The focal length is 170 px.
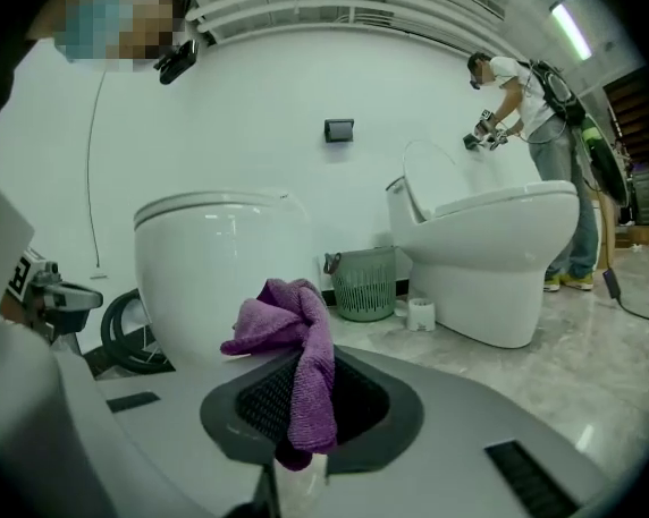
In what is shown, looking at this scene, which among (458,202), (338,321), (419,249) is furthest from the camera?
(338,321)

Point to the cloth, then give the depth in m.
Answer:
[289, 327], 0.097 m

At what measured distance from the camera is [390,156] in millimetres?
984

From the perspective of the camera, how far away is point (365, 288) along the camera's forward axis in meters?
0.708

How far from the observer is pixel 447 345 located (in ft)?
1.473

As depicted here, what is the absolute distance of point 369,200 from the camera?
0.994 meters

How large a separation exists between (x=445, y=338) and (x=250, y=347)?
0.640m

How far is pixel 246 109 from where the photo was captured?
914 mm

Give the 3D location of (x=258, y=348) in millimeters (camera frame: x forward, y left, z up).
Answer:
(92, 40, -54)

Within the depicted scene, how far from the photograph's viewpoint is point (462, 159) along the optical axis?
3.307ft

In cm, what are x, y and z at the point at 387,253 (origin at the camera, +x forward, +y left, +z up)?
(69.8, -26.4, 2.4)

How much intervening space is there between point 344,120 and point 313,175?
0.386 metres

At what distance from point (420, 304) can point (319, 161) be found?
0.945 m

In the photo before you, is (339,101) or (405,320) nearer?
(405,320)

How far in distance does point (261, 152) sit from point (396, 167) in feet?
2.852

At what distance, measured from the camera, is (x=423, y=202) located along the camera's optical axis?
2.062 feet

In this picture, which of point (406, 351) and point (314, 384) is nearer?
point (314, 384)

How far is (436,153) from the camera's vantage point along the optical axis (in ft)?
2.274
